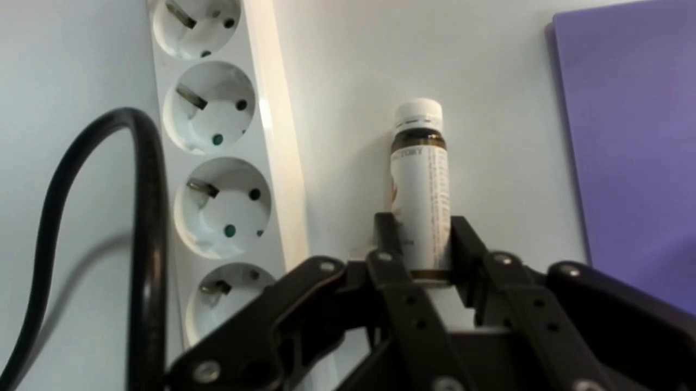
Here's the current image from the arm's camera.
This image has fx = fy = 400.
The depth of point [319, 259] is 121 mm.
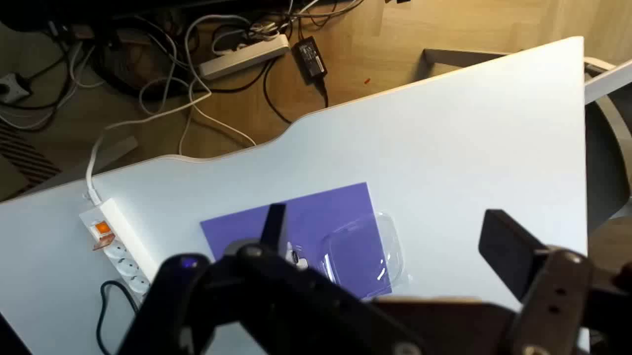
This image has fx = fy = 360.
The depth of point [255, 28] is 1212 mm.
